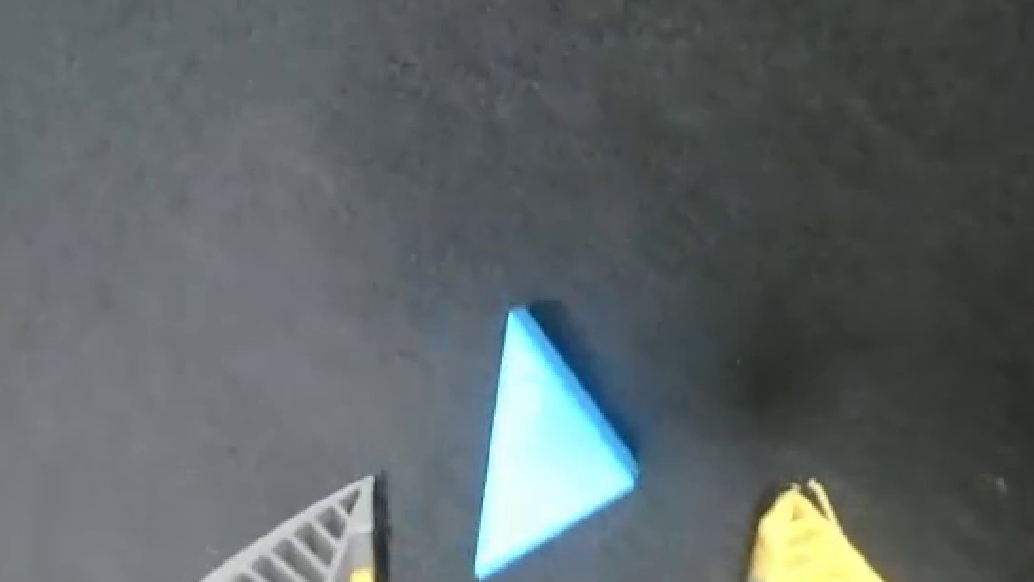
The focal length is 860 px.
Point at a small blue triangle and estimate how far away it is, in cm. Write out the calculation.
Location: (544, 438)
Endpoints: (492, 442), (636, 460)
Span in the image = sqrt((636 - 492)**2 + (460 - 442)**2) = 145 px
Physical span ~ 2.4 cm
Distance = focal length * physical span / span in the image = 860 * 2.4 / 145 = 14.2 cm
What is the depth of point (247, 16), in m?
0.150
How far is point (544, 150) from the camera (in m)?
0.136
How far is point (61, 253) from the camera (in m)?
0.175
